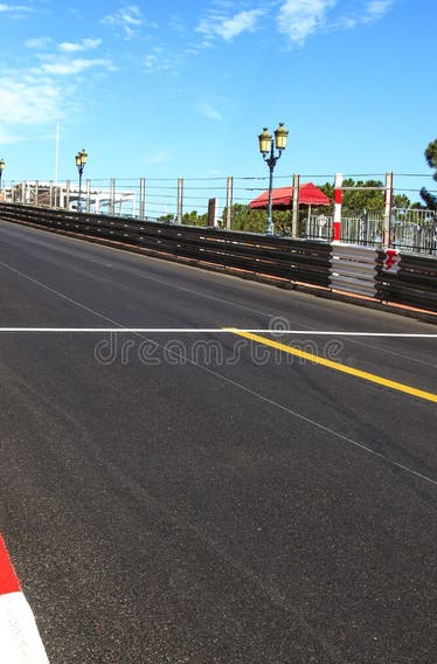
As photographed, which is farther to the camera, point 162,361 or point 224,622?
point 162,361

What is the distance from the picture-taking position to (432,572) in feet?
11.3

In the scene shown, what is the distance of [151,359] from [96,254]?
14.1m

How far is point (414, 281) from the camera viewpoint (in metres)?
13.3

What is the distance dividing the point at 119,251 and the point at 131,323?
13938mm

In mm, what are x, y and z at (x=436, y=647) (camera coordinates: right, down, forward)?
(757, 1094, 2839)

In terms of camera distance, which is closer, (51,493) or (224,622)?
(224,622)

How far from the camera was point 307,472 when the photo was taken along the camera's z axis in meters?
4.72

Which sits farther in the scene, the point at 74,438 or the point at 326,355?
the point at 326,355

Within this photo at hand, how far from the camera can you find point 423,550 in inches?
145

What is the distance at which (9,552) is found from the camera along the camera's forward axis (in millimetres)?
3474

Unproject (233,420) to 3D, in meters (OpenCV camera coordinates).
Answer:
(0.10, 0.63, 5.84)

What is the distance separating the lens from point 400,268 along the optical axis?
539 inches

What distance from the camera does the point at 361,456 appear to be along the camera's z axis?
16.7 feet

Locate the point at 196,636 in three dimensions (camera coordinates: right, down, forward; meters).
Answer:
(-0.07, 1.05, 2.82)

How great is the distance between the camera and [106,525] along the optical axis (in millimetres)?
3786

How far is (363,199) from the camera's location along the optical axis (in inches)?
804

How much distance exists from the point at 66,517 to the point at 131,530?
35 centimetres

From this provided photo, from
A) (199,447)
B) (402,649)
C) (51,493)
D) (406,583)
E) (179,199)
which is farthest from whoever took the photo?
(179,199)

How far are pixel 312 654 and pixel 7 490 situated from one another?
80.6 inches

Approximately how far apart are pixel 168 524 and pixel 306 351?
17.2ft

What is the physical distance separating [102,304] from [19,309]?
4.61ft

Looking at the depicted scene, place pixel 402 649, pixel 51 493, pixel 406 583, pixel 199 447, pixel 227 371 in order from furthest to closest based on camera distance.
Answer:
pixel 227 371 → pixel 199 447 → pixel 51 493 → pixel 406 583 → pixel 402 649
